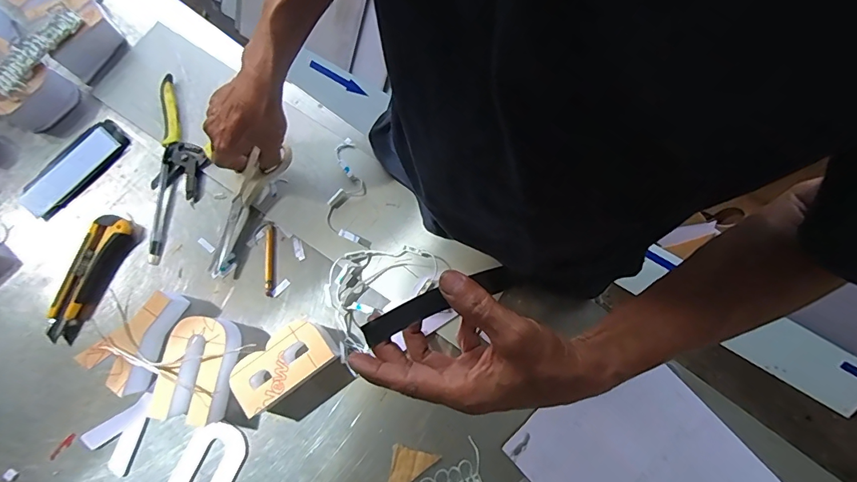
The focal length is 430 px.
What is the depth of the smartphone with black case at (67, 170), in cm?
56.3
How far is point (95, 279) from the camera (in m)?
0.517
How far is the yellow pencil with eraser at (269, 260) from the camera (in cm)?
53.5
